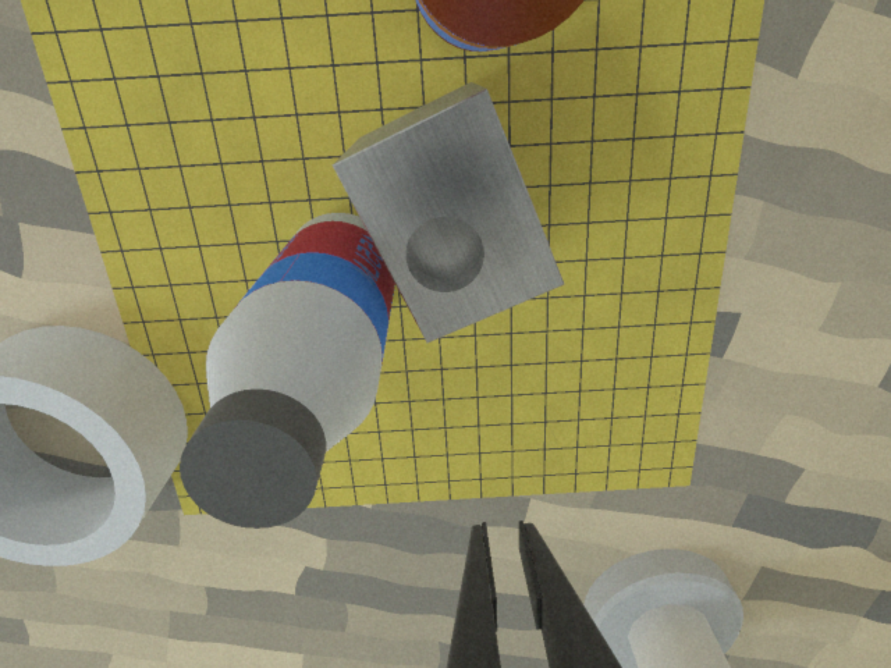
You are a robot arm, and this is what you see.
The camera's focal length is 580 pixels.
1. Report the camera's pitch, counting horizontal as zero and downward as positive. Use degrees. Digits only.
65
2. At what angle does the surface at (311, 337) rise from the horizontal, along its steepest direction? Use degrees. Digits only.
68
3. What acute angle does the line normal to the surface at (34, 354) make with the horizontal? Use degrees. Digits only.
0
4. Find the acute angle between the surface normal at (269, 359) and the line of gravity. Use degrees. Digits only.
68
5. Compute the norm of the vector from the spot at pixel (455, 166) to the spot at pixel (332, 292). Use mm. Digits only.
53
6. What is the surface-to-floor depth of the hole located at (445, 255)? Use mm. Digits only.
13
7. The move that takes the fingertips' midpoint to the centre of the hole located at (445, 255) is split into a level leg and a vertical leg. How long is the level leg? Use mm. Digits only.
32
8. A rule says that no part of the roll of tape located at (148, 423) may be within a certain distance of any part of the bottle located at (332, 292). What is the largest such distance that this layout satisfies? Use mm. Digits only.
81
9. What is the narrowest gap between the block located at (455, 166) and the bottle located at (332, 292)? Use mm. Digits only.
9
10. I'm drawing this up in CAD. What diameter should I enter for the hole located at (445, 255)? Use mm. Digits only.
25
